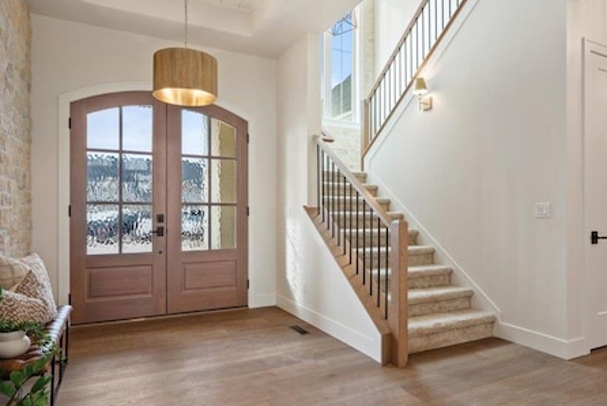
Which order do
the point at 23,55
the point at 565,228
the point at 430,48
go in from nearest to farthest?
the point at 565,228
the point at 23,55
the point at 430,48

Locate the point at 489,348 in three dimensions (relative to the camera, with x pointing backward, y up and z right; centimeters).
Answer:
(-348, -125, 160)

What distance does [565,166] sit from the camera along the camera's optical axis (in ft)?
10.5

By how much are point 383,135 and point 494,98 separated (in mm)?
1786

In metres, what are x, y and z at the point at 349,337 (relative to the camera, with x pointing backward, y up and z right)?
(-3.63, -1.20, 0.41)

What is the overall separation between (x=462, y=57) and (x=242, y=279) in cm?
351

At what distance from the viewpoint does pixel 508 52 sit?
3668 mm

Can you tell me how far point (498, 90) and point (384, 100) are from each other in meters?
2.30

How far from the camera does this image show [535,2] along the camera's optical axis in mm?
3438

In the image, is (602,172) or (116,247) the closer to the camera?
(602,172)

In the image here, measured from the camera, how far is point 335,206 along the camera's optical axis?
4.75 m

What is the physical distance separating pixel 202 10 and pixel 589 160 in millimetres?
3954

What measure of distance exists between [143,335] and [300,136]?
2646 mm

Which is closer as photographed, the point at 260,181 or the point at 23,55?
the point at 23,55

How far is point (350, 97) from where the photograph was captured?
7.42 meters

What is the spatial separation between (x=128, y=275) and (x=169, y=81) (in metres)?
2.43

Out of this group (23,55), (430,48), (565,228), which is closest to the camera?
(565,228)

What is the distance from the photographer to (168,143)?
4709 millimetres

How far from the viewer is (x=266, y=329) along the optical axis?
4170mm

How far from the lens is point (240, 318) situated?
4.61m

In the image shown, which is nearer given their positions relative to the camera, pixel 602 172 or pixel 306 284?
pixel 602 172

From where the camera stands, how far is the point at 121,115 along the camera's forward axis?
4.56 meters

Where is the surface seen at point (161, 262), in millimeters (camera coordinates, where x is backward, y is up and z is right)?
(-4639, -668, -1592)
